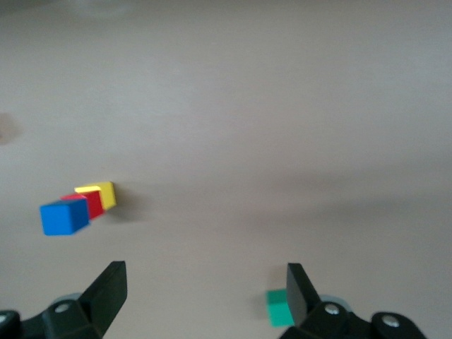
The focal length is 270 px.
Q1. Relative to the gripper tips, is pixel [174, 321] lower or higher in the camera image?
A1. lower

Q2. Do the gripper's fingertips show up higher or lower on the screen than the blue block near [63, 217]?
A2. lower

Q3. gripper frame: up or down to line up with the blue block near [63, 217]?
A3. down

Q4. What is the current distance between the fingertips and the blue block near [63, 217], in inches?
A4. roughly 14.2 in

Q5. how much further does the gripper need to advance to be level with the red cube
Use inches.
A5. roughly 13.4 in

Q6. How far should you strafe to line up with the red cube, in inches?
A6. left 9.2 in

